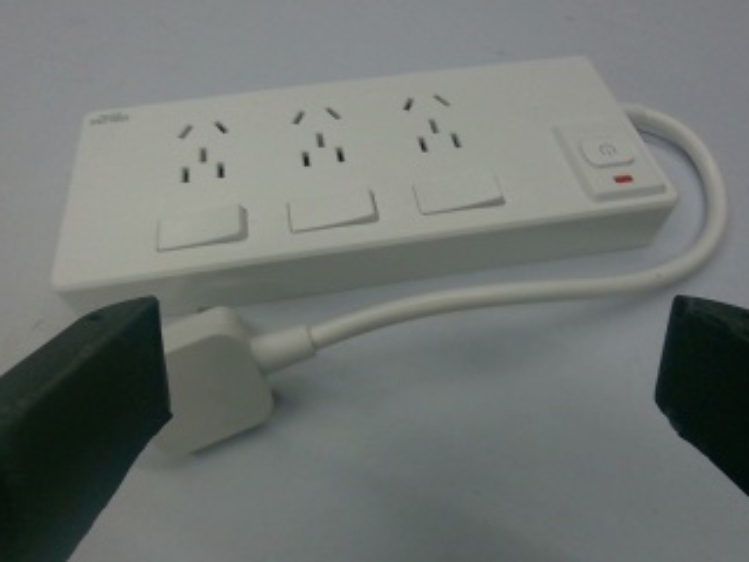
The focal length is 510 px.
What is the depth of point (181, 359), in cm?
13.3
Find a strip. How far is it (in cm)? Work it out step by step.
Position in the image: (359, 176)
Endpoints: (63, 220), (646, 148)
Size in pixels = sqrt((646 - 63)^2 + (220 - 148)^2) = 587 px
Real size: about 21.1 cm
Depth = focal length * real size / size in pixels = 510 * 21.1 / 587 = 18.3 cm
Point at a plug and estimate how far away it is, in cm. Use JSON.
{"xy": [214, 380], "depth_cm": 13.9}
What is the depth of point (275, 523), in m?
0.145
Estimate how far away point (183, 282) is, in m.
0.167
